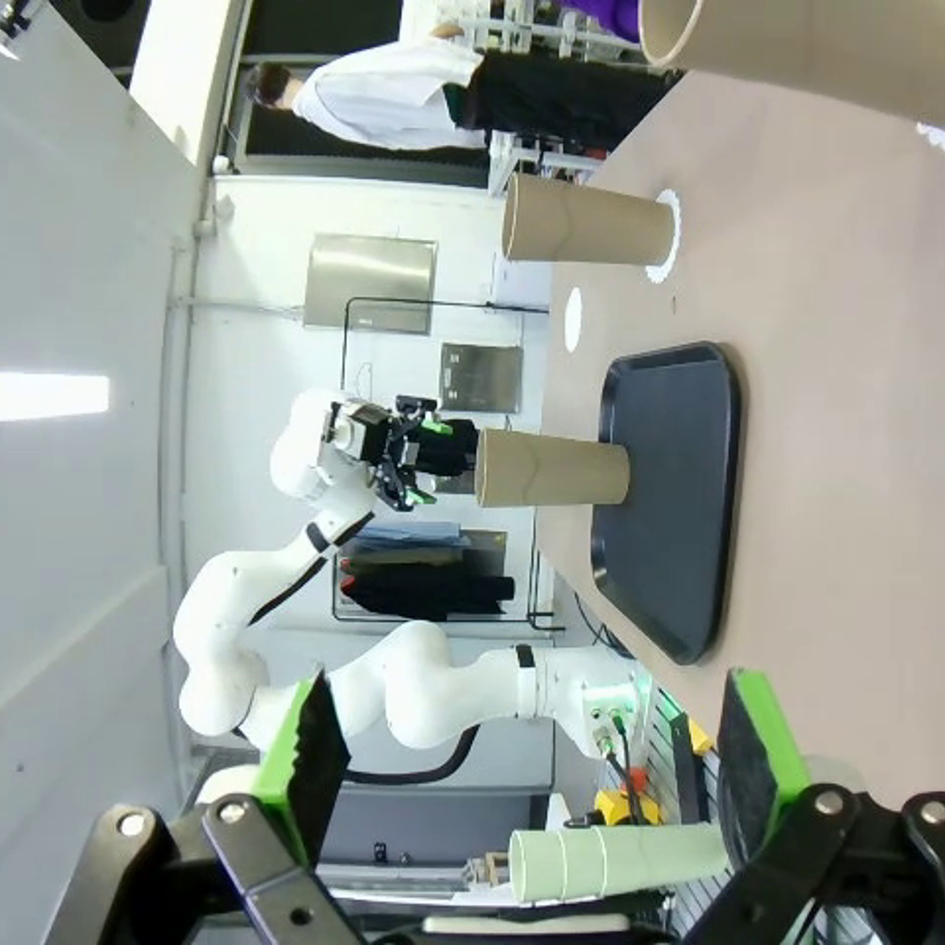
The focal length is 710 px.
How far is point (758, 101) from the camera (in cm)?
47.3
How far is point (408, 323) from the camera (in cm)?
431.4
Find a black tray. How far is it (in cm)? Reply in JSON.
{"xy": [672, 404], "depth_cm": 63.7}
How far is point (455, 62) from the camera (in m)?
2.06
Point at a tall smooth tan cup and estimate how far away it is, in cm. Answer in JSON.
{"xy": [920, 60], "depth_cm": 22.1}
